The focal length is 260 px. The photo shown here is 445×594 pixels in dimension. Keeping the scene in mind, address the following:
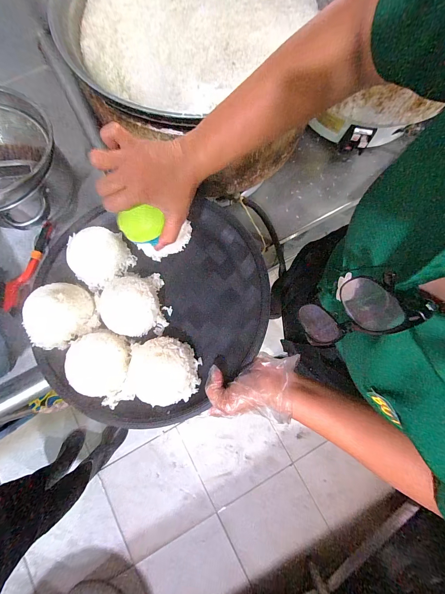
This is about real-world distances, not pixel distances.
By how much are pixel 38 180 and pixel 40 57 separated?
0.382m

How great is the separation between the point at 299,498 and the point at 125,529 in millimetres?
826

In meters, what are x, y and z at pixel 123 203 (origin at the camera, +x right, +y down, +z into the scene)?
(-0.117, -0.110, 0.307)

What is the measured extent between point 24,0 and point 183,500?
1694 millimetres

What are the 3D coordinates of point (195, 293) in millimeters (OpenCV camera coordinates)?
(-42, -5, 397)

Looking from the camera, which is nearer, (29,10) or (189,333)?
(189,333)

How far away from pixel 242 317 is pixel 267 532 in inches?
52.41

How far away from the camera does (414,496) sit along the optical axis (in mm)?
277

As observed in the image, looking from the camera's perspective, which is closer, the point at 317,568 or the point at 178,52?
the point at 178,52

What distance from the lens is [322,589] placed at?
0.985 meters

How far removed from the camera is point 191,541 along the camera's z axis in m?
1.198

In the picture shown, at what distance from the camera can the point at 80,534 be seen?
123.0 centimetres

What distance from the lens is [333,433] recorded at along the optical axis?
301 mm

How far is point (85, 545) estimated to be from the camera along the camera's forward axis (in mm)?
1226

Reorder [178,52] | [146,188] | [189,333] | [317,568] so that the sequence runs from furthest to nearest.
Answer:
[317,568] → [178,52] → [189,333] → [146,188]

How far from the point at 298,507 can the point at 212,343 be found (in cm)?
125.8

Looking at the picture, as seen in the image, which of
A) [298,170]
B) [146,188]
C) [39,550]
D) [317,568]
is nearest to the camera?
[146,188]

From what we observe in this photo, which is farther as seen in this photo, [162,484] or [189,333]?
[162,484]

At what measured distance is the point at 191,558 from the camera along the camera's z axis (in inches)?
46.82

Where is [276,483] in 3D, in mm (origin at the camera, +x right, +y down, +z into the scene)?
(251, 870, 1207)

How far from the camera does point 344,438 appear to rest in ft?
0.973

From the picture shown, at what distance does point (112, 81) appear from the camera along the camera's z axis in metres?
0.476

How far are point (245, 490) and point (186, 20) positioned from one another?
62.01 inches
